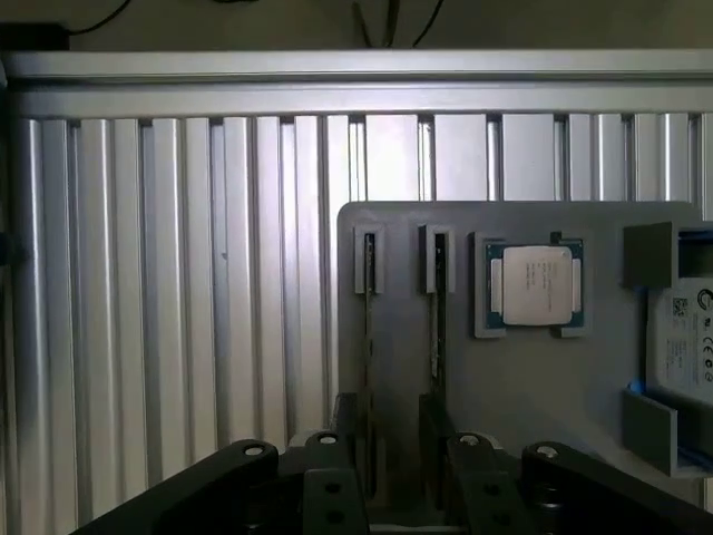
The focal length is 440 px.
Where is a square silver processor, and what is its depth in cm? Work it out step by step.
Position in the image: (536, 279)
Opposite edges: (490, 285), (580, 285)
Size in the image = 580 − 490 = 90 px
Real size ≈ 4.9 cm
Distance from the camera = focal length × real size ÷ size in the image = 440 × 4.9 ÷ 90 = 24.0 cm
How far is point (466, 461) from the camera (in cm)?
9.5
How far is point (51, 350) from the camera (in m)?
0.248
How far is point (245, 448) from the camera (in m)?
0.101
